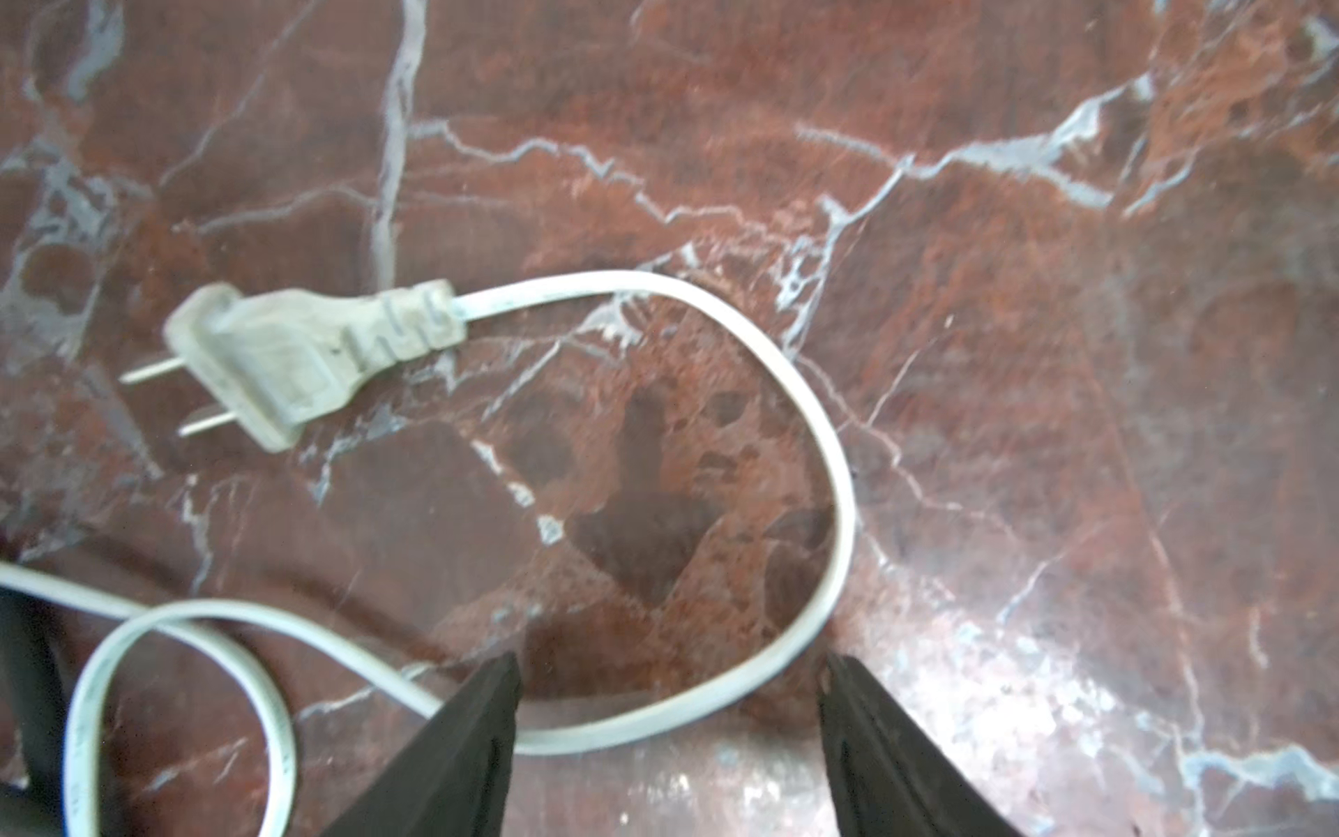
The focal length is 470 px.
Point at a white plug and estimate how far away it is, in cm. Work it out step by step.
Position in the image: (281, 353)
Edge pixels: (292, 289), (294, 443)
Apparent size = √((294 - 292)² + (443 - 289)²) = 154 px
Real size ≈ 3.2 cm
Depth = focal length · real size / apparent size = 470 · 3.2 / 154 = 9.8 cm
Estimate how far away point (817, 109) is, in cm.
9.4
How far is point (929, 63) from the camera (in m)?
0.09
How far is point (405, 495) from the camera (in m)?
0.11
